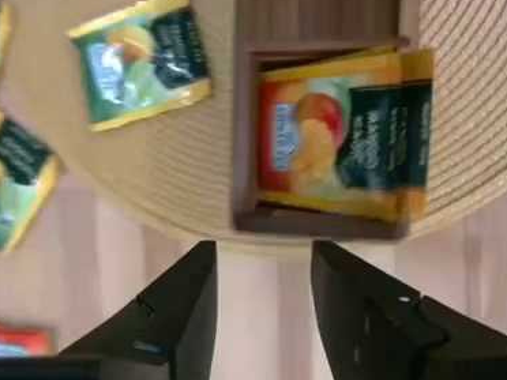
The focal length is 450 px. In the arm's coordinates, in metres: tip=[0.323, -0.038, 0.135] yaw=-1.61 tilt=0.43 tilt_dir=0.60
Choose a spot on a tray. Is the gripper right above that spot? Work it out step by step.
Tray: pixel (319, 219)
Going straight down, the gripper lands at: (306, 230)
Offset right in the picture ≈ 0.005 m
Offset up in the picture ≈ 0.004 m
Picture right, in the arm's axes = (cos(yaw), sin(yaw)) = (cos(-1.61), sin(-1.61)) = (-0.039, -0.999)
Picture up, in the arm's axes = (-sin(yaw), cos(yaw)) = (0.999, -0.039)
Move = offset right × picture right + offset up × picture up = 0.005 × (-0.039, -0.999) + 0.004 × (0.999, -0.039) = (0.004, -0.005) m
Goal = tip + move = (0.323, -0.038) + (0.004, -0.005) = (0.327, -0.043) m
Distance to move = √(0.004² + (-0.005)²) = 0.006 m
Lined up (within 0.02 m)? 0.006 < 0.02, so yes
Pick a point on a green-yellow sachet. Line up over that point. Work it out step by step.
Green-yellow sachet: pixel (143, 67)
Going straight down, the gripper lands at: (306, 230)
Offset right in the picture ≈ -0.098 m
Offset up in the picture ≈ 0.087 m
Picture right, in the arm's axes = (cos(yaw), sin(yaw)) = (cos(-1.61), sin(-1.61)) = (-0.039, -0.999)
Picture up, in the arm's axes = (-sin(yaw), cos(yaw)) = (0.999, -0.039)
Move = offset right × picture right + offset up × picture up = -0.098 × (-0.039, -0.999) + 0.087 × (0.999, -0.039) = (0.091, 0.095) m
Goal = tip + move = (0.323, -0.038) + (0.091, 0.095) = (0.414, 0.057) m
Distance to move = √(0.091² + 0.095²) = 0.132 m
Lined up already (within 0.02 m)? 0.132 ≥ 0.02, so no
